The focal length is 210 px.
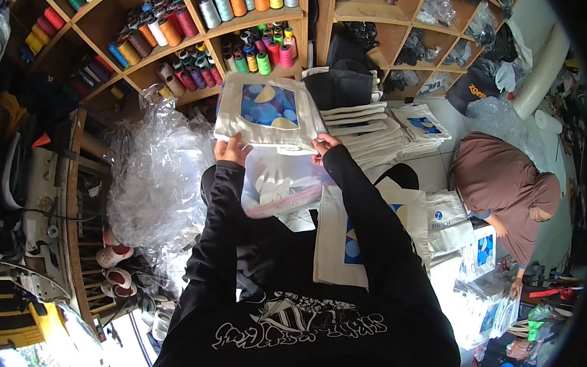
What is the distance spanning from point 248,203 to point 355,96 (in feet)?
1.954

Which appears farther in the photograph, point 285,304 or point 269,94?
point 269,94

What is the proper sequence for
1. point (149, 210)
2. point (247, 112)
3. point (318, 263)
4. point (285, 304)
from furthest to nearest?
point (149, 210), point (247, 112), point (318, 263), point (285, 304)

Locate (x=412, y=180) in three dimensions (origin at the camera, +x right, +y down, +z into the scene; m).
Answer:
(0.349, -0.009, 0.549)

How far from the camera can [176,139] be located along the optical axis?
70.0 centimetres

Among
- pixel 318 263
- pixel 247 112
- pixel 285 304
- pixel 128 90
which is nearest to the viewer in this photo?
pixel 285 304

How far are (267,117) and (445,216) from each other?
782mm

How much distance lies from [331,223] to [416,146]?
0.775 meters

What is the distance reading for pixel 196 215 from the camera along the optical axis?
639 millimetres

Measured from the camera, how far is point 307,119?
538 mm

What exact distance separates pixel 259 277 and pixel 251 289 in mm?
35

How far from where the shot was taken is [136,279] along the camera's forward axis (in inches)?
31.75

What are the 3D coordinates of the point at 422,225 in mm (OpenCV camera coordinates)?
(326, 104, 454)

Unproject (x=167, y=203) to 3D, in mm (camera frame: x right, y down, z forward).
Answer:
(-457, 75, 678)

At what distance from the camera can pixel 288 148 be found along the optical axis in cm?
48.9

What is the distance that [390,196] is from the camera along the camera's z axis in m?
0.502

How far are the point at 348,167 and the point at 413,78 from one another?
1093mm

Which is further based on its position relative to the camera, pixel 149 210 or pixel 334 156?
pixel 149 210

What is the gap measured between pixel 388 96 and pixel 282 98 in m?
0.942

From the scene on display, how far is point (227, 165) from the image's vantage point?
422 millimetres

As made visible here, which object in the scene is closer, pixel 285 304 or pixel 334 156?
pixel 285 304

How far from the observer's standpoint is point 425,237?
0.443 meters

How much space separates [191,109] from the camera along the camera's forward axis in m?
1.064
